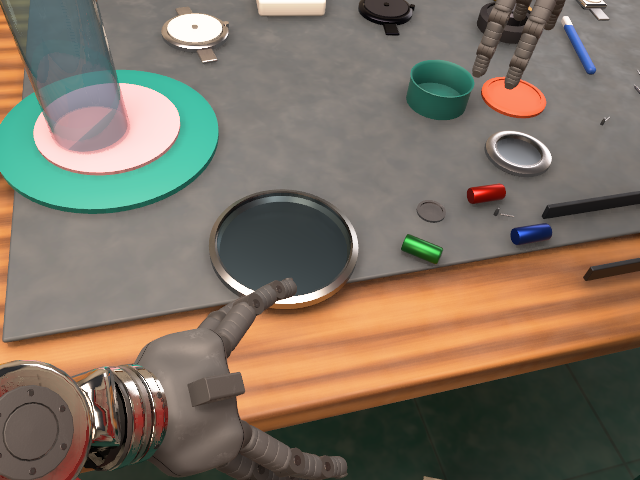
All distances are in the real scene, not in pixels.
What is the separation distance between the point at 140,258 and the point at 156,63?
1.508 feet

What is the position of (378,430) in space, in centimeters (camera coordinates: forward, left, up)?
(145.2, -14.4, -46.9)

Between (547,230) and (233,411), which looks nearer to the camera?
(233,411)

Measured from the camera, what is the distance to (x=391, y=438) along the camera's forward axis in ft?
4.73

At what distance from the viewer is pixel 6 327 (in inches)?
27.96

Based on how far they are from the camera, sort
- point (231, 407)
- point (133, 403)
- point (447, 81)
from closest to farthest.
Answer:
point (133, 403)
point (231, 407)
point (447, 81)

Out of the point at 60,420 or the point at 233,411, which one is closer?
the point at 60,420

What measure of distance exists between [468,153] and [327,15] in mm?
478

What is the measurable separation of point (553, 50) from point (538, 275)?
60.9 centimetres

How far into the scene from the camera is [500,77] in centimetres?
113.1

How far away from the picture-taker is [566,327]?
2.609 ft

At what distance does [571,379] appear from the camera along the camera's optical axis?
5.212ft

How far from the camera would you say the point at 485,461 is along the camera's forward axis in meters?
1.42

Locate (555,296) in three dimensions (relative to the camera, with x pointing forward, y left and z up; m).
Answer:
(0.828, -0.330, -0.079)

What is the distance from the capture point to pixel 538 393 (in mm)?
1553

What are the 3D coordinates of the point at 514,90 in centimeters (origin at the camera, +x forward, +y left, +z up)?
(111.2, -36.6, 28.1)

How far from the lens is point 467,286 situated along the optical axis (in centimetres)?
82.7

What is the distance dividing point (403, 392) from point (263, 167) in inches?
16.09

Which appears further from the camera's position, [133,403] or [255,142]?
[255,142]

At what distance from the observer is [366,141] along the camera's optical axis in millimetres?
989

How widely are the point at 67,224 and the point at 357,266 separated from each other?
0.41m

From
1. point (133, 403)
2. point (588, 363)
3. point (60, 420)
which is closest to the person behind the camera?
point (60, 420)

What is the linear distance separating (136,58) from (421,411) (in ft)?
3.46
